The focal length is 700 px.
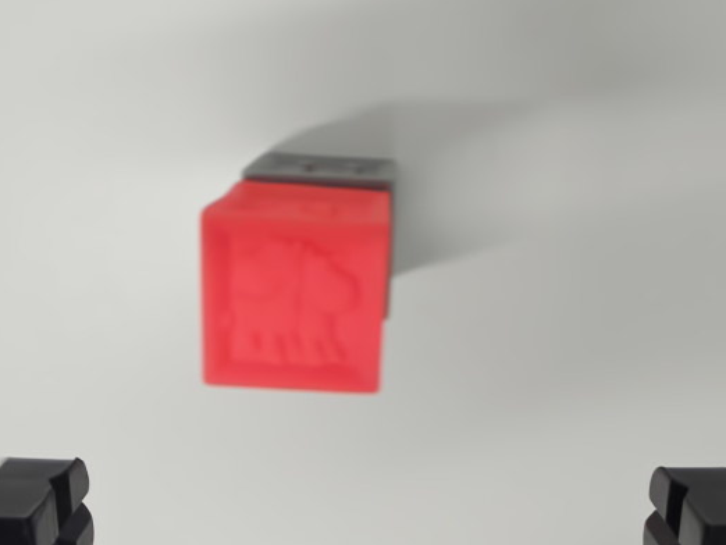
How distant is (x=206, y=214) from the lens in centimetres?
20.4

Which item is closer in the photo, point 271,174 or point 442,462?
point 271,174

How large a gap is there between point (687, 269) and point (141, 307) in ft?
0.80

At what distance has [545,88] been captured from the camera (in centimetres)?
29.1

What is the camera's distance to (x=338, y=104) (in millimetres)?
296

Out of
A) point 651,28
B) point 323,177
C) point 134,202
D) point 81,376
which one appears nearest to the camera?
point 323,177

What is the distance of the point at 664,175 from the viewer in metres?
0.30

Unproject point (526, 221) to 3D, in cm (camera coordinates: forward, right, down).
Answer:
(30.6, 7.1, -2.2)

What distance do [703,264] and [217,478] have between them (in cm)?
24.7

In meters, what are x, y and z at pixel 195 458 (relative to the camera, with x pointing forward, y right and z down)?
(0.343, -0.081, 0.090)

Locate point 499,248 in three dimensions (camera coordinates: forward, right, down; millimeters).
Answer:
(309, 60, -11)

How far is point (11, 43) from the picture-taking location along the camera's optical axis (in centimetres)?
29.5

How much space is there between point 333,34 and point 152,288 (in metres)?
0.14

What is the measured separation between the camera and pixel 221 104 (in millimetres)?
298

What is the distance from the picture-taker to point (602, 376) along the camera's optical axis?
0.32 metres

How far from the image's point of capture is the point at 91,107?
0.30m

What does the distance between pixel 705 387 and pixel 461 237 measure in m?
0.14

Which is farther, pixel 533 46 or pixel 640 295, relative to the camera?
pixel 640 295

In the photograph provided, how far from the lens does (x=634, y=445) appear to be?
0.33 m

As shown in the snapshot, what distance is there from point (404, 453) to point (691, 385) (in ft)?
0.45

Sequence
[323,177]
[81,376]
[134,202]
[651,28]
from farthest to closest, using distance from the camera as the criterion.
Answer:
[81,376] → [134,202] → [651,28] → [323,177]

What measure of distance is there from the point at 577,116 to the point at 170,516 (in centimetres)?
27.0

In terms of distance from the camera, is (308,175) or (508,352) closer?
(308,175)
